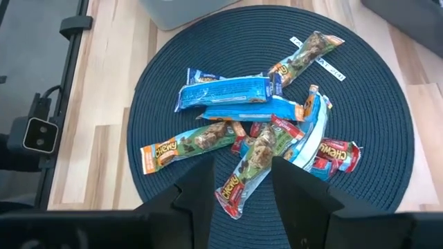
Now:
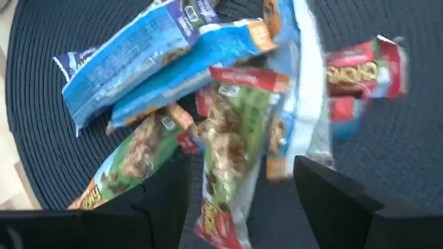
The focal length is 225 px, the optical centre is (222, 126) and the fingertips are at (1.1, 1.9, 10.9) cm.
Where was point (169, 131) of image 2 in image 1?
[230, 134]
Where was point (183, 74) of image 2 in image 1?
[255, 111]
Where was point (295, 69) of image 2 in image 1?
[308, 133]
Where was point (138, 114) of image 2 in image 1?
[219, 117]
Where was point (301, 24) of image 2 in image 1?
[319, 117]
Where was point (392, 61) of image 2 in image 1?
[354, 156]
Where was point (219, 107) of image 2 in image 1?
[268, 132]
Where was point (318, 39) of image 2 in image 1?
[323, 127]
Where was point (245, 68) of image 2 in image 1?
[287, 122]
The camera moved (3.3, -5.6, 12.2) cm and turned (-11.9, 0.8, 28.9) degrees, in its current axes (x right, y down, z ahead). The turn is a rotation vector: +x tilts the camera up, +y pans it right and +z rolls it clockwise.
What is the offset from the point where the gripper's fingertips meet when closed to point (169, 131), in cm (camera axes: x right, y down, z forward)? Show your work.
In image 1: (230, 134)
Lens distortion: small
Corrected for the turn = (230, 134) rotated by (11.9, -0.8, -28.9) degrees = (218, 85)
Shift in x = 218 - 169 = 49 px
Pixels from centre = 218 - 222 = -4 px
Depth = (focal length · move right - pixels from centre · move ahead) / shift = (225 · 3.3 - (-4) · 12.2) / 49 = (742.5 - (-48.8)) / 49 = 791.3 / 49 = 16.1 cm
Right of the camera = (x - centre x) · depth / focal length = (169 - 222) · 16.1 / 225 = -3.8 cm
Down from the camera = (y - centre y) · depth / focal length = (131 - 126) · 16.1 / 225 = 0.4 cm
Offset = (right, down, depth) - fingertips = (-3.8, 0.4, 16.1) - (1.1, 1.9, 10.9) = (-4.9, -1.5, 5.2) cm
Would the fingertips close on that exact spot? no
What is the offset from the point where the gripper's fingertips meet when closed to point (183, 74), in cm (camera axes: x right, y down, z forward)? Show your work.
In image 1: (255, 111)
Lens distortion: small
Corrected for the turn = (255, 111) rotated by (11.9, -0.8, -28.9) degrees = (230, 51)
Shift in x = 230 - 183 = 47 px
Pixels from centre = 230 - 222 = 8 px
Depth = (focal length · move right - pixels from centre · move ahead) / shift = (225 · 3.3 - 8 · 12.2) / 47 = (742.5 - 97.6) / 47 = 644.9 / 47 = 13.7 cm
Right of the camera = (x - centre x) · depth / focal length = (183 - 222) · 13.7 / 225 = -2.4 cm
Down from the camera = (y - centre y) · depth / focal length = (74 - 126) · 13.7 / 225 = -3.2 cm
Offset = (right, down, depth) - fingertips = (-2.4, -3.2, 13.7) - (1.1, 1.9, 10.9) = (-3.5, -5.1, 2.8) cm
Would the fingertips close on that exact spot? no
